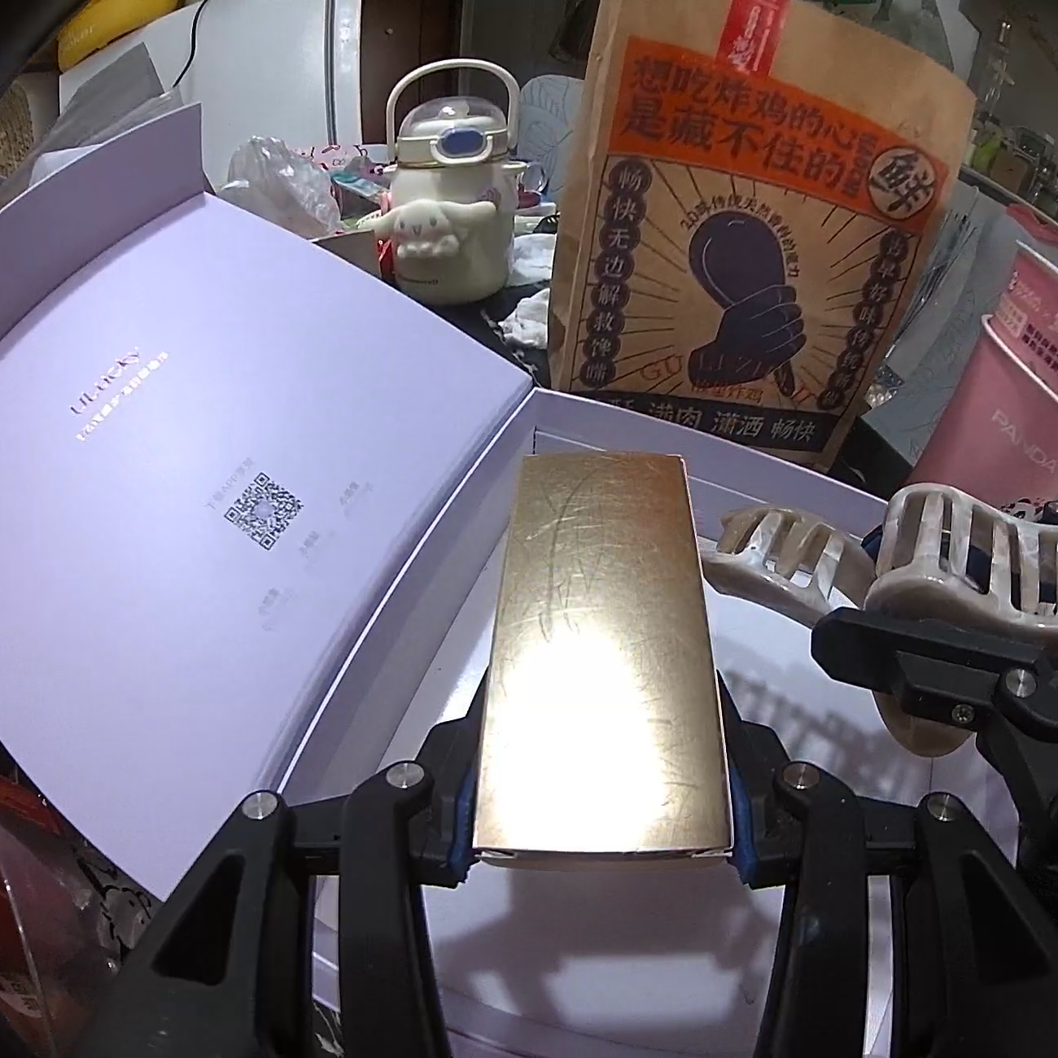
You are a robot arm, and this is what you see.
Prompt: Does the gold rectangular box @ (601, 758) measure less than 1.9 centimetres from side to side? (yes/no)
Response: no

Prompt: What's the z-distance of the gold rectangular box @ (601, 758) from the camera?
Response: The depth is 8.0 centimetres.

